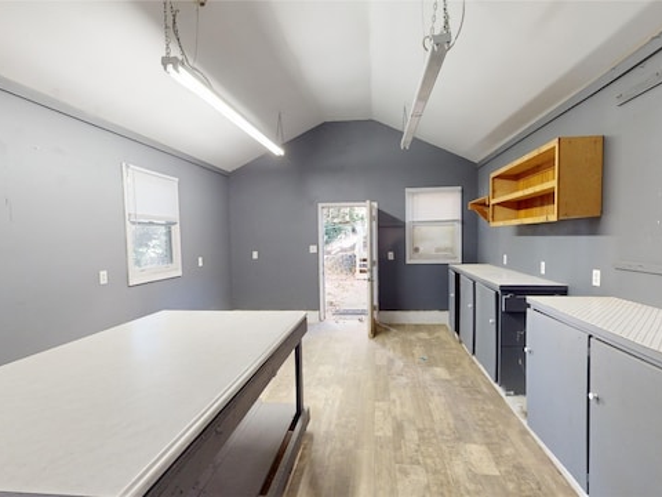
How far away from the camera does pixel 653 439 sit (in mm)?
1147

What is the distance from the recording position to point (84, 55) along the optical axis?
2341 mm

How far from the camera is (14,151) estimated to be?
7.70 ft

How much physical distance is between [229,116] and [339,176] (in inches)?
109

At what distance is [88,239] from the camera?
2.92 metres

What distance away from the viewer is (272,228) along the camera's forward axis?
18.0 ft

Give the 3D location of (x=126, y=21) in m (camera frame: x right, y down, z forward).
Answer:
(-1.35, -1.51, 2.20)

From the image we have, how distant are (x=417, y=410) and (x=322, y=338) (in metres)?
2.12

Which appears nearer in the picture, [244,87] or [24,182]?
[24,182]

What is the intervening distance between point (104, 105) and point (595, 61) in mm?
3814

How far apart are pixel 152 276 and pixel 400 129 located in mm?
4046

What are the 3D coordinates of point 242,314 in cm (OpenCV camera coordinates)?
(-60, 45, 222)

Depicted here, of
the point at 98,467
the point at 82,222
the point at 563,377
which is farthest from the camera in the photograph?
the point at 82,222

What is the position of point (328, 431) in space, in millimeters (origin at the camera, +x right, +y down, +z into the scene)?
(-5, 1350, 2369)

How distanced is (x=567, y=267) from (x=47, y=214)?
13.6 ft

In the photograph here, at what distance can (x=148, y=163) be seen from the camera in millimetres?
3701

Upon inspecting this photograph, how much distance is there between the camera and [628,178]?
1901mm

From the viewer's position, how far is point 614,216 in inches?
79.9

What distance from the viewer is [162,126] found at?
11.6ft

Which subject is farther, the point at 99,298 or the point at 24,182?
the point at 99,298

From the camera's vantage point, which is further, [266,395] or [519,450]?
[266,395]

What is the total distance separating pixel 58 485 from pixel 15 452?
221mm

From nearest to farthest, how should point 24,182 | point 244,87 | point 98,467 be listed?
point 98,467
point 24,182
point 244,87
